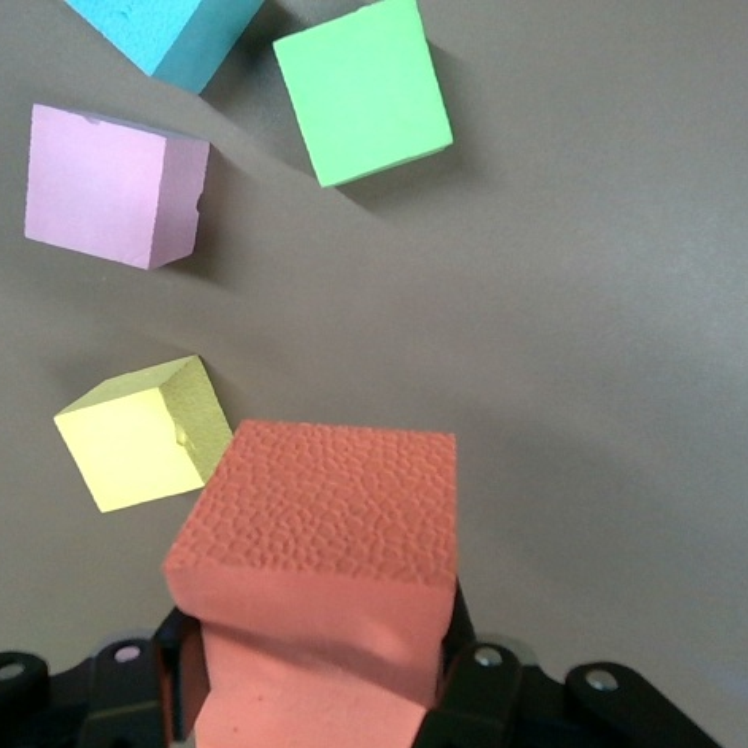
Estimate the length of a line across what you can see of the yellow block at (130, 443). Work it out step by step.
True size ≈ 8.3 cm
Edge pixels: (76, 466), (220, 406)
Apparent size = sqrt((220 - 76)^2 + (466 - 406)^2) = 156 px
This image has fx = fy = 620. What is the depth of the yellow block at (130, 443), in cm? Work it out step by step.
Depth = focal length * true size / apparent size = 620 * 8.3 / 156 = 33.0 cm
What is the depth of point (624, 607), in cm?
39.4
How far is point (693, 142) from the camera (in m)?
0.302
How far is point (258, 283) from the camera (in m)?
0.345
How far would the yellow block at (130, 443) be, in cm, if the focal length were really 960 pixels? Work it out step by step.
Depth = focal length * true size / apparent size = 960 * 8.3 / 156 = 51.1 cm
